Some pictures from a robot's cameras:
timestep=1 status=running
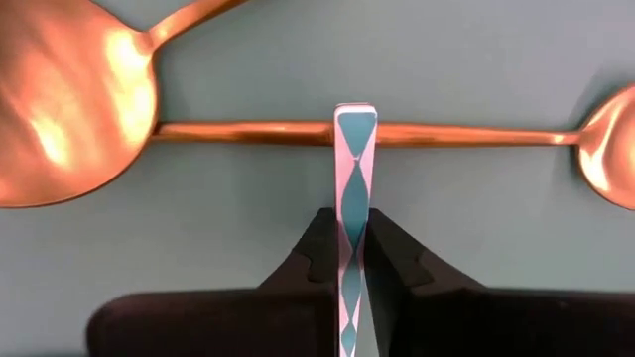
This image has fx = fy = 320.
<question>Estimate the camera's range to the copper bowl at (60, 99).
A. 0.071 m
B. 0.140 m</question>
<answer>A.</answer>
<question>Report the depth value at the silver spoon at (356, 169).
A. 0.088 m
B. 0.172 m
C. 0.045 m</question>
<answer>A.</answer>
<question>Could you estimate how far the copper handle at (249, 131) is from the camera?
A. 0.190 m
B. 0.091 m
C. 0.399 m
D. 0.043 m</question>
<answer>B.</answer>
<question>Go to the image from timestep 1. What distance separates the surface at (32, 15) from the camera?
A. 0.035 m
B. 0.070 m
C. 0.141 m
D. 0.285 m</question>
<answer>B.</answer>
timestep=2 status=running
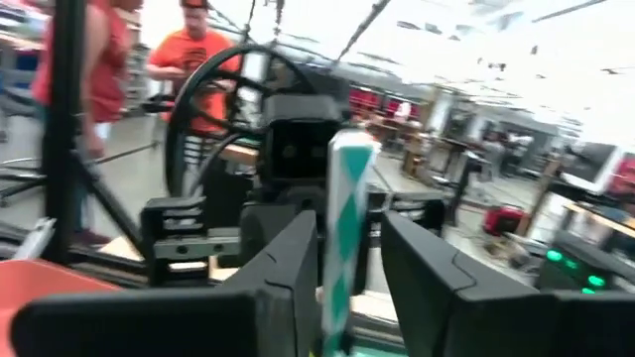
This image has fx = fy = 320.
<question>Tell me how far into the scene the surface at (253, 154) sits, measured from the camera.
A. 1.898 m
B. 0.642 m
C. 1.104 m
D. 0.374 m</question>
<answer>A.</answer>
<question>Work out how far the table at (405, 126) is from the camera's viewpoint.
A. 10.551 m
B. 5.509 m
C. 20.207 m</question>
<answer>B.</answer>
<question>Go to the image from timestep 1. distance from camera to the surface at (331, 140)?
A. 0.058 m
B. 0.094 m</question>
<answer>B.</answer>
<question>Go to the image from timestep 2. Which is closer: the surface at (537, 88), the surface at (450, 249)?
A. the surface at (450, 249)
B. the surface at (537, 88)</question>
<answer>A.</answer>
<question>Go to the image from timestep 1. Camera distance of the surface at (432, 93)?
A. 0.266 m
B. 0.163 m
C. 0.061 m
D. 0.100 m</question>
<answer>D.</answer>
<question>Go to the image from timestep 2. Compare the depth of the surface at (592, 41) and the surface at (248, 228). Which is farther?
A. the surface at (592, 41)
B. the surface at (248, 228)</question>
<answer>A.</answer>
